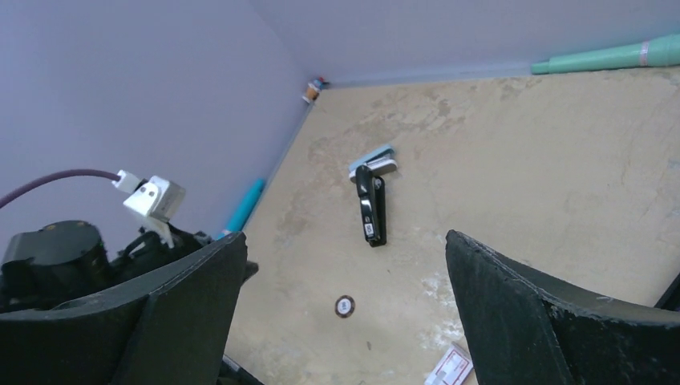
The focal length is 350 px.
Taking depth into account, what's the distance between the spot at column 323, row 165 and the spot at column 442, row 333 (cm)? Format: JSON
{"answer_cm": 46.6}
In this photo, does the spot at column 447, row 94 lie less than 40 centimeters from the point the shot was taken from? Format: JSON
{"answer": false}
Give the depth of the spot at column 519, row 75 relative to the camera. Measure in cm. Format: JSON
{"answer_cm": 66.6}
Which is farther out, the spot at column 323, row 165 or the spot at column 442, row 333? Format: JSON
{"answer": "spot at column 323, row 165"}
